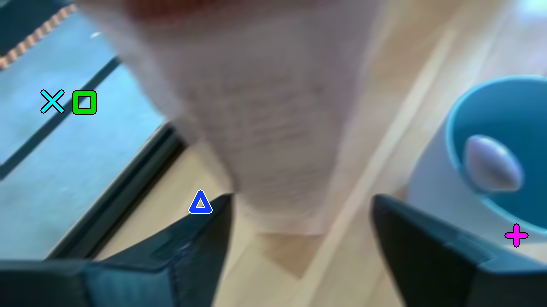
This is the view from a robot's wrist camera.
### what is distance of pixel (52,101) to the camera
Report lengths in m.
1.45 meters

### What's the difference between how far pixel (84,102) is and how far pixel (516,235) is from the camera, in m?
1.30 meters

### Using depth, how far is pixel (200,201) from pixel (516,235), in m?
0.20 meters

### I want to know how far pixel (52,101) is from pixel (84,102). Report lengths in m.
0.20 meters

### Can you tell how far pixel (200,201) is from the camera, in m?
0.23 meters

